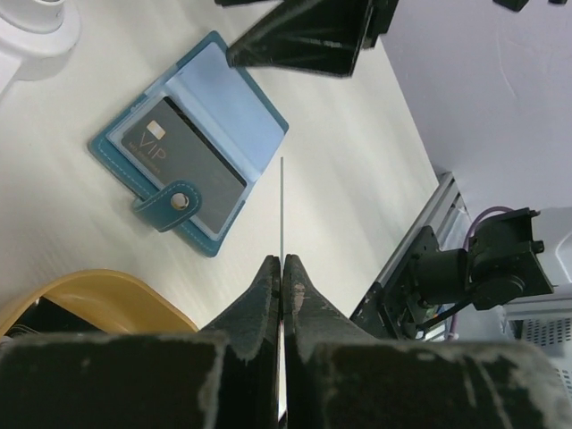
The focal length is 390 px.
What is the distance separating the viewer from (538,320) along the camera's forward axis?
2.511 feet

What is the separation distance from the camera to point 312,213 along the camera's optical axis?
14.30 inches

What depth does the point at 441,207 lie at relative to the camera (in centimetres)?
62.0

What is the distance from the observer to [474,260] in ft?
1.307

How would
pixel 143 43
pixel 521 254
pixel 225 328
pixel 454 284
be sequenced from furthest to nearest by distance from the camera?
1. pixel 454 284
2. pixel 521 254
3. pixel 143 43
4. pixel 225 328

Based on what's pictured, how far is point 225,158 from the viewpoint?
0.939ft

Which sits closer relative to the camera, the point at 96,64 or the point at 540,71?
the point at 96,64

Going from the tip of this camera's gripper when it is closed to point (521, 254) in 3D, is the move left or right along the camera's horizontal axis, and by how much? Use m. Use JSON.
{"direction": "right", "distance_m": 0.226}

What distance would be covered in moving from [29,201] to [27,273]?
3.6cm

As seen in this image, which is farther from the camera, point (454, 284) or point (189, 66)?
point (454, 284)

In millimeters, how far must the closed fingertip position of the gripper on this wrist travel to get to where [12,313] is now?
103

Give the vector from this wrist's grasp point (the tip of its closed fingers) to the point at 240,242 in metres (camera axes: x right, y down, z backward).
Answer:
(-0.032, 0.002, -0.140)

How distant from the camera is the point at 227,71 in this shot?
1.018 feet

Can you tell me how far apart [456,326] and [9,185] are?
0.553m

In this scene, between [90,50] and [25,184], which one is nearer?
[25,184]

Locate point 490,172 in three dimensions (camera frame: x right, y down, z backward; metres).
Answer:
(0.359, -0.075, -0.673)

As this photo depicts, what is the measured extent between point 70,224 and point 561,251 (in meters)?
0.396

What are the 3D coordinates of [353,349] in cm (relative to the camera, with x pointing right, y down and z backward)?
(0.6, 1.1, -3.3)

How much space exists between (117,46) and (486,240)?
379mm

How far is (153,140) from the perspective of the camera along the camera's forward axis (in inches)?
9.61

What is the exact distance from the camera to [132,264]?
223 mm

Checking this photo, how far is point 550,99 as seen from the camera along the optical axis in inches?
22.80

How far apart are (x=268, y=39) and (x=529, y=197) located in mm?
607

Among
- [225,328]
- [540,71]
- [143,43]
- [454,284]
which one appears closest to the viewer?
[225,328]

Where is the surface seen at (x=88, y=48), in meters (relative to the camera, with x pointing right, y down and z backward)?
(-0.120, -0.101, -0.234)

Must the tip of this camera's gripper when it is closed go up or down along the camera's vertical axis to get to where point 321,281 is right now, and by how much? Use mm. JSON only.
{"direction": "down", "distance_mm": 42}

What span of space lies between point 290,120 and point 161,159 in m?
0.160
